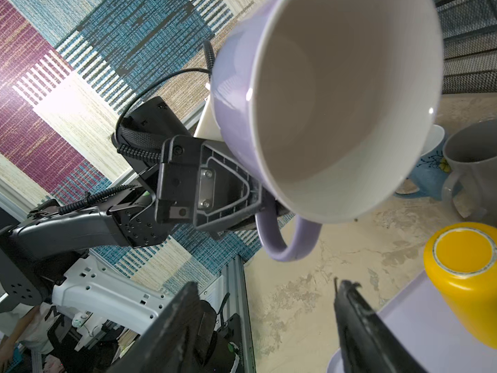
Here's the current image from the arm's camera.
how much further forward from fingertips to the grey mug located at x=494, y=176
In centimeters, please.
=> 16.9 centimeters.
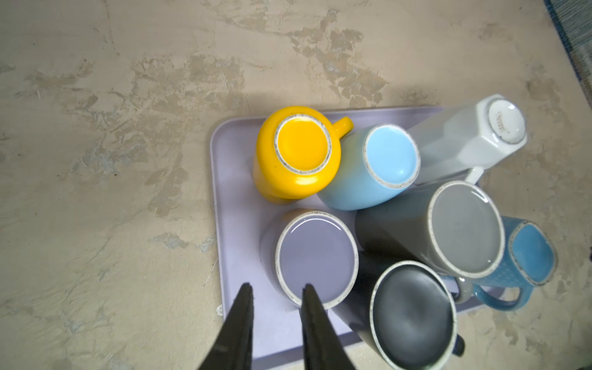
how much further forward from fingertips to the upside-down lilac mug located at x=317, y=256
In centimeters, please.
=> 6.8 centimeters.
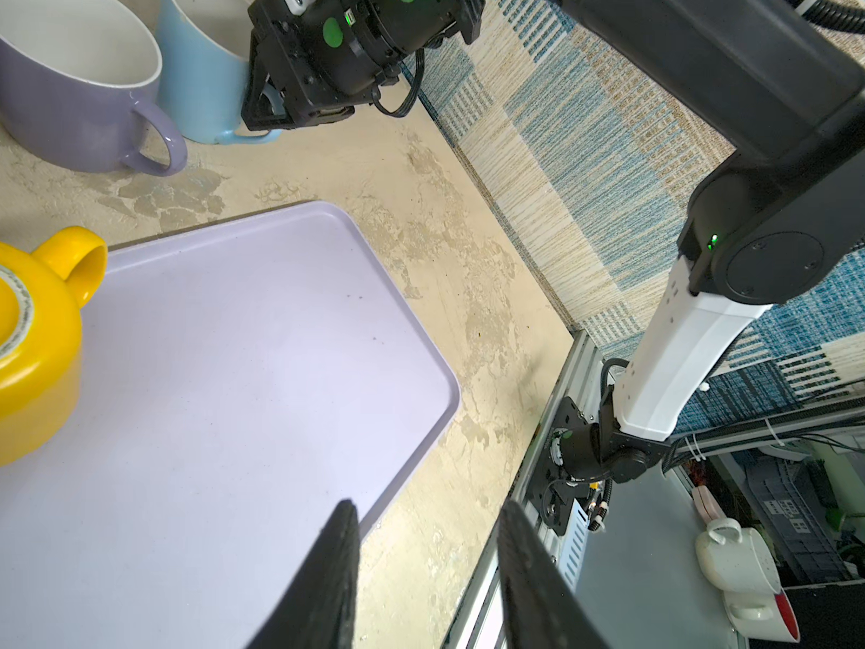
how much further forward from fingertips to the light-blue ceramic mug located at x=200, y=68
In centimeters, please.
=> 27.0 centimeters.
